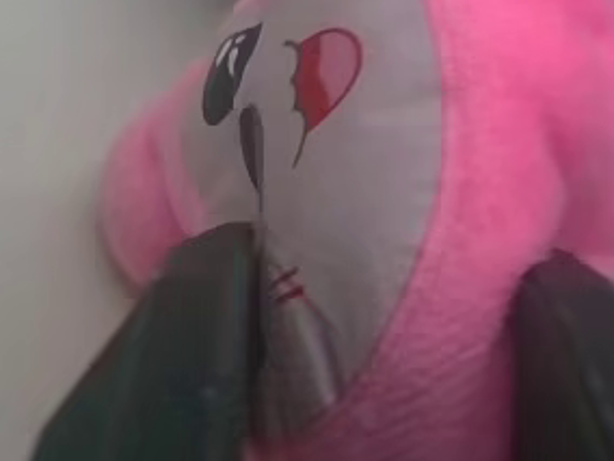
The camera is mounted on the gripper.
Prompt: distance camera pixel column 597, row 360
Round it. Say it as you would aloud.
Response: seven centimetres

Prompt: From this vantage point, how far off is pixel column 558, row 35? Round it. Say it as you would aloud.
Response: nine centimetres

Prompt: Tell me the distance from the viewpoint to pixel column 305, row 291. Round it. Say it as you would aloud.
Response: eight centimetres

Prompt: State how much farther from the camera pixel column 184, row 139 is than pixel column 452, row 139. Round it. Say it as you would aloud.
Response: four centimetres

